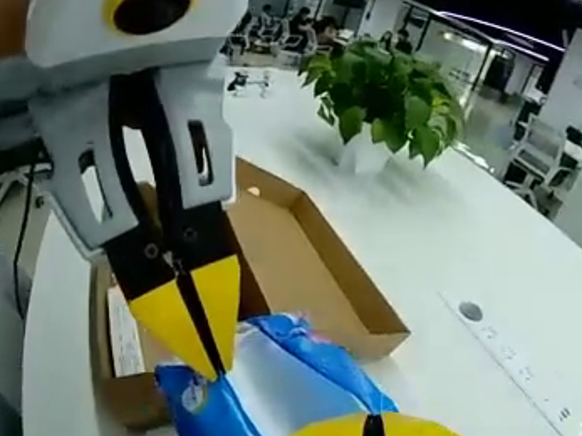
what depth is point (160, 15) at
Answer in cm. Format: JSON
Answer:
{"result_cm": 8.5}
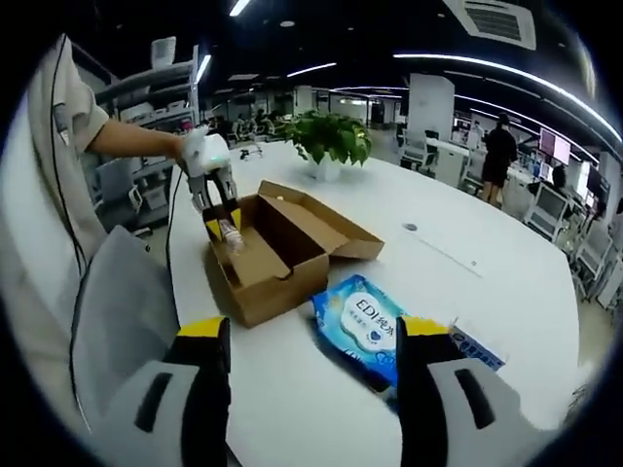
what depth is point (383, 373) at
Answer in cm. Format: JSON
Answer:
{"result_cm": 19.6}
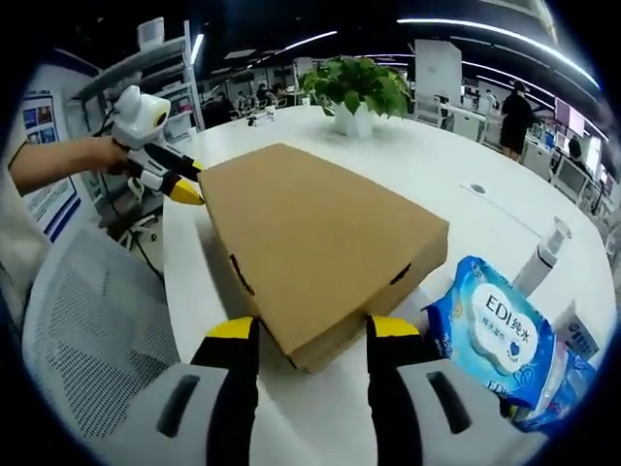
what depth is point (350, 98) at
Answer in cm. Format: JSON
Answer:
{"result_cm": 48.0}
